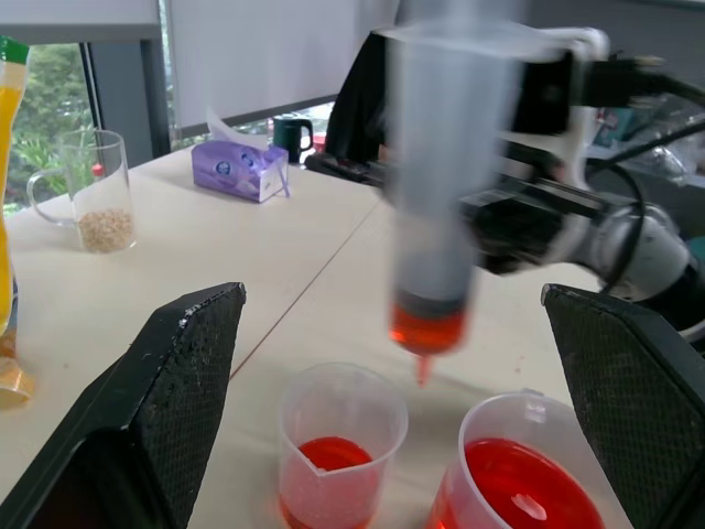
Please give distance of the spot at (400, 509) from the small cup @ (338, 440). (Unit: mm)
63 mm
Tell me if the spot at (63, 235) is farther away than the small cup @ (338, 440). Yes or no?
Yes
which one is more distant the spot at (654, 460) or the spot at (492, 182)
The spot at (492, 182)
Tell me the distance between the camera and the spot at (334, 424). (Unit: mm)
291 mm
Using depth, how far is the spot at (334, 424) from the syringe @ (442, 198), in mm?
190 mm
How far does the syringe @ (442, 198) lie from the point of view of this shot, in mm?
162 mm
